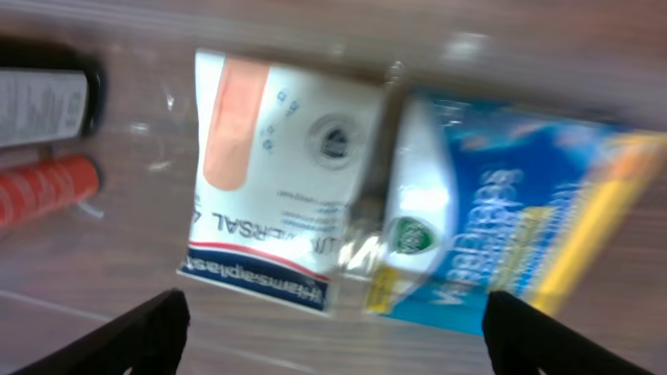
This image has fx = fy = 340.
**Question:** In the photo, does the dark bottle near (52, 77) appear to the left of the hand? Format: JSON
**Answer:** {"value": true}

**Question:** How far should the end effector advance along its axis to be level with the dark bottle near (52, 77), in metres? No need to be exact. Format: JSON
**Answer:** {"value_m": 0.09}

